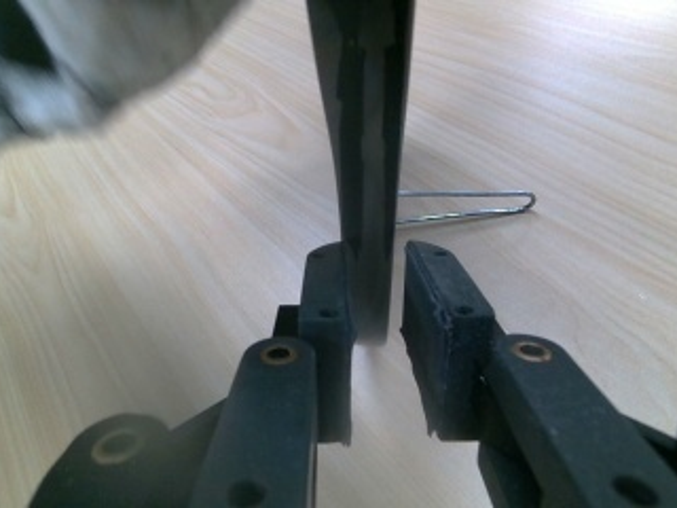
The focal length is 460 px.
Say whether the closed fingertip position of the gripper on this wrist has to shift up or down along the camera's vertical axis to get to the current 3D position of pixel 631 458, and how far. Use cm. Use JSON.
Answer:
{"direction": "down", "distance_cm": 1.6}

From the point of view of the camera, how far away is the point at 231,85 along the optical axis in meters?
0.365

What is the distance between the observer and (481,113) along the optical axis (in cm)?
27.8

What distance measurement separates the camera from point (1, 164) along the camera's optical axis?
38.5 cm

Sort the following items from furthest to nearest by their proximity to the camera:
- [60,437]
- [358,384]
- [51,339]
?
[51,339], [60,437], [358,384]

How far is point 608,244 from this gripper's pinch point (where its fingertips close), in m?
0.149

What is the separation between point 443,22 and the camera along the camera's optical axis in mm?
344

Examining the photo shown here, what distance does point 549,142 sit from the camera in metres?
0.251

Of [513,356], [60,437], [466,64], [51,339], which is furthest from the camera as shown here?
[466,64]

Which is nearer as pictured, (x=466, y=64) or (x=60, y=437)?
(x=60, y=437)

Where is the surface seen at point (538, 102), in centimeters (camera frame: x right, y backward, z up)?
(11.9, -27.2, 9.0)

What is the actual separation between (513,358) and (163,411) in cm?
18.6

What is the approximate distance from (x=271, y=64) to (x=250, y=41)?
53 mm

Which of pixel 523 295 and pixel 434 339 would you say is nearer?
pixel 434 339

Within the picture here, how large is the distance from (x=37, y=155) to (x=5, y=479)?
26.9cm

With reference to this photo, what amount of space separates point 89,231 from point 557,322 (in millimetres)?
282

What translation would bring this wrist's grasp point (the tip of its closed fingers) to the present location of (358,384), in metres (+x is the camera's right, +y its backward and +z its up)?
(0.000, -0.084, -0.049)

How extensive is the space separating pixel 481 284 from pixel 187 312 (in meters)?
0.150

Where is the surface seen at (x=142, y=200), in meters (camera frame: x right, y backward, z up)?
(-0.132, -0.308, 0.036)

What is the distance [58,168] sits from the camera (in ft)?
1.178

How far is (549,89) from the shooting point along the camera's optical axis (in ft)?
0.905

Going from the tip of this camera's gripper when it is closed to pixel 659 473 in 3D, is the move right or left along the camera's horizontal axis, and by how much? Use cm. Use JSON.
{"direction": "right", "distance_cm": 2.6}

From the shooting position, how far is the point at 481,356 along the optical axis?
7.7 cm

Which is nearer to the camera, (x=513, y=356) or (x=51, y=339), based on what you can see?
(x=513, y=356)

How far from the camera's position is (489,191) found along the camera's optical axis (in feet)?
0.793

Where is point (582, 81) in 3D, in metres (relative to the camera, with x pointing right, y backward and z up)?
(0.146, -0.273, 0.103)

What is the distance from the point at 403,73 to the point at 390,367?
5.91 inches
